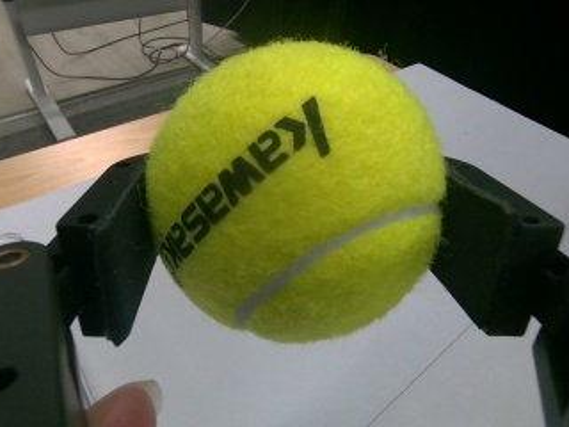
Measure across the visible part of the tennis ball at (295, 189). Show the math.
Physical span: about 6.6 cm
Edge pixels: (295, 41), (295, 340)
Apparent span = 340 - 41 = 299 px
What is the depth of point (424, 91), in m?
0.547
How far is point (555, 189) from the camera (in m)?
0.417
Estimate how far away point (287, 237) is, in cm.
7.5
